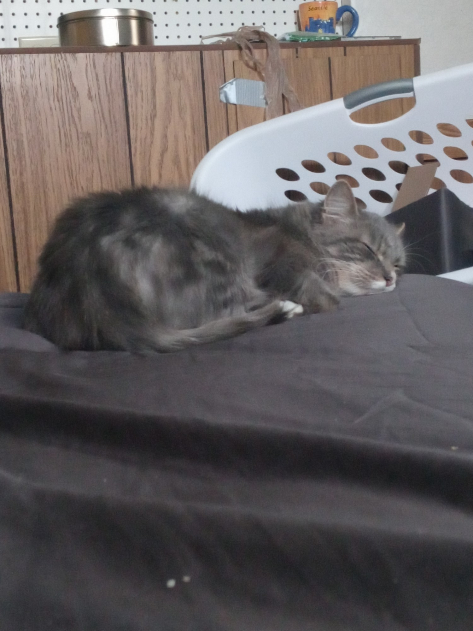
check: width of the gray cat at [201, 266] < 0.1 m? True or false?
=> false
Tell me the distance from the viewpoint to the frayed fabric strip hanging. (in m)
=> roughly 1.256 m
I'm wondering how far the gray cat at [201, 266] is from the frayed fabric strip hanging at [266, 69]. (in m)
=> roughly 0.459 m
